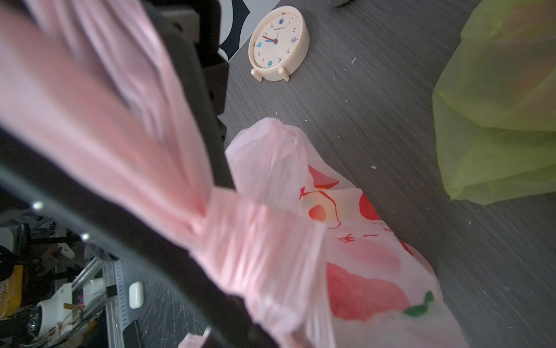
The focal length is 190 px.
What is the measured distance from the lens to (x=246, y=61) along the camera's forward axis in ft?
1.533

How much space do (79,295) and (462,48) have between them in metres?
1.140

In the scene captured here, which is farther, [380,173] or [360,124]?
[360,124]

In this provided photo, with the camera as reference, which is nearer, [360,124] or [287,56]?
[360,124]

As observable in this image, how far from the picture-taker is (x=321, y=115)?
0.351m

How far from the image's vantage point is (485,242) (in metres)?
0.225

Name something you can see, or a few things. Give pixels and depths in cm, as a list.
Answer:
- cream clock (278, 41): 38.7 cm

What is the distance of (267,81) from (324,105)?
0.484ft

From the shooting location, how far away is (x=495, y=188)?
0.639ft

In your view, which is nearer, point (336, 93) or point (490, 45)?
point (490, 45)

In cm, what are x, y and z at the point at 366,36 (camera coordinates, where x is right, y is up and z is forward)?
(16.7, 21.8, 32.8)

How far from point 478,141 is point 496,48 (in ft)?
0.255

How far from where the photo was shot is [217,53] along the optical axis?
0.268ft

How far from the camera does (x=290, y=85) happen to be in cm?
39.4

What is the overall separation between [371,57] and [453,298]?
33.3 centimetres

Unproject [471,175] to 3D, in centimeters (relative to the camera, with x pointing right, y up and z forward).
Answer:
(20.9, 0.0, 19.9)

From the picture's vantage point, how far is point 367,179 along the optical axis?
0.297 metres

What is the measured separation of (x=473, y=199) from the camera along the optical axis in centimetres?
22.0
